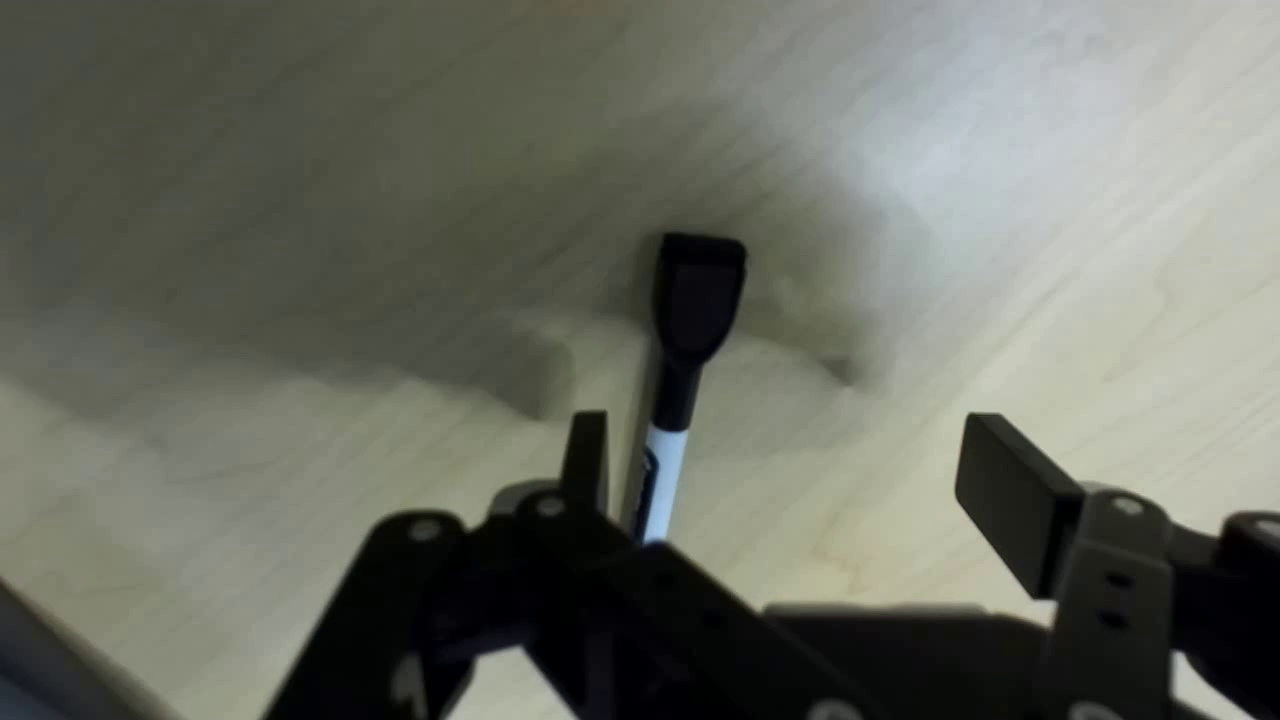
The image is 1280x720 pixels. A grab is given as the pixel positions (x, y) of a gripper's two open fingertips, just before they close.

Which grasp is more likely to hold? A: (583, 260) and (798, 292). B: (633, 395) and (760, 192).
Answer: A

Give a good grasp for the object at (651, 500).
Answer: [[592, 421], [741, 415]]

